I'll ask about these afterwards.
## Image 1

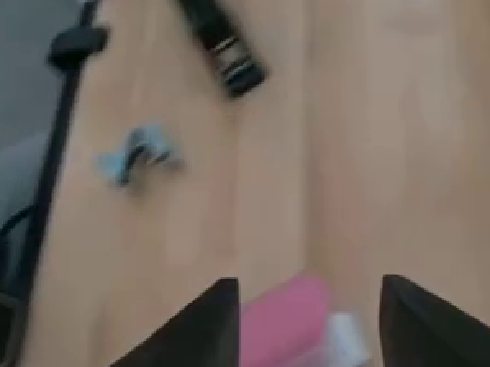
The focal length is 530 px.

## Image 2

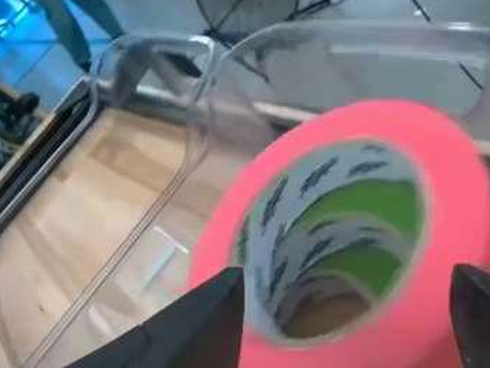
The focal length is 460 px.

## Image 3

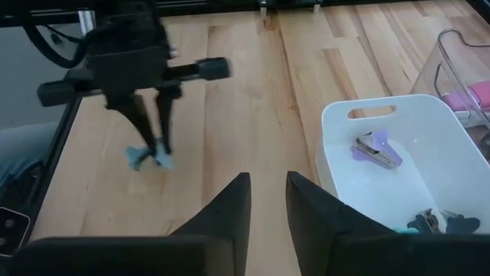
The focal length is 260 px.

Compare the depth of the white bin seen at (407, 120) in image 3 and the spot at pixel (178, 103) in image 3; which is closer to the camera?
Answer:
The white bin seen at (407, 120) in image 3.
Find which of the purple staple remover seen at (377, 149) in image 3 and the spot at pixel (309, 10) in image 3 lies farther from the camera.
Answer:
The spot at pixel (309, 10) in image 3.
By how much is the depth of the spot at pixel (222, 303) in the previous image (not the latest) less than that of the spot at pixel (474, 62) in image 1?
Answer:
238 mm.
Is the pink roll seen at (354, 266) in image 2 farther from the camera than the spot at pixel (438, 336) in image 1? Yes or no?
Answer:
Yes.
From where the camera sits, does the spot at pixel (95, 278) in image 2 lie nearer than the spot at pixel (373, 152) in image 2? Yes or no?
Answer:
No.
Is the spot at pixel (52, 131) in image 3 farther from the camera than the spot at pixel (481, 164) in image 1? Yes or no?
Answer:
Yes.
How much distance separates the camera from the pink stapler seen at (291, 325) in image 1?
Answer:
~218 mm.
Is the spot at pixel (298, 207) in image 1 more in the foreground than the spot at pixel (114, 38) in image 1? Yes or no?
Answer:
Yes.
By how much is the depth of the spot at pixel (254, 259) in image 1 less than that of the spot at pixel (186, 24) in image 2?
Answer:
2941 mm.
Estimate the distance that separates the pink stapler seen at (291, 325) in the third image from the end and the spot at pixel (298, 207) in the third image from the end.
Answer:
~115 mm.
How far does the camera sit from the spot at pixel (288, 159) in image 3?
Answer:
~334 mm.
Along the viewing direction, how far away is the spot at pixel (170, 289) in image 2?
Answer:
~324 mm.
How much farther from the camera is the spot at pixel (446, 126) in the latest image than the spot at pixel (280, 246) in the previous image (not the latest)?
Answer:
77 mm.
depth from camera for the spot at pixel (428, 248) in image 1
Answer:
~282 mm.
